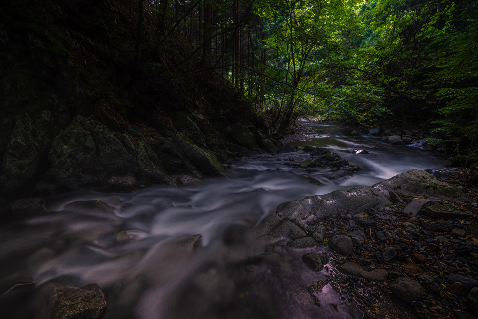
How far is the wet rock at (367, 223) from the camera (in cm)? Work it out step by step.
Endpoints: (356, 222), (376, 223)
Actual size ≈ 28.7 cm
Apparent size = √((376 - 356)² + (223 - 222)²) = 20 px
Focal length ≈ 200 px
Depth = focal length · actual size / apparent size = 200 · 28.7 / 20 = 287.0 cm
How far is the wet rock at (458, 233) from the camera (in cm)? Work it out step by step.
Endpoints: (450, 232), (465, 233)
Actual size ≈ 18.3 cm
Apparent size = √((465 - 450)² + (233 - 232)²) = 15 px
Depth = focal length · actual size / apparent size = 200 · 18.3 / 15 = 244.0 cm
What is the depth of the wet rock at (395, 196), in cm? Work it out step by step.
Endpoints: (390, 190), (401, 203)
Actual size ≈ 29.5 cm
Apparent size = √((401 - 390)² + (203 - 190)²) = 17 px
Depth = focal length · actual size / apparent size = 200 · 29.5 / 17 = 347.1 cm
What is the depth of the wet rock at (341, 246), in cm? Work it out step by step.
Endpoints: (329, 245), (352, 245)
Actual size ≈ 29.4 cm
Apparent size = 352 - 329 = 23 px
Depth = focal length · actual size / apparent size = 200 · 29.4 / 23 = 255.7 cm
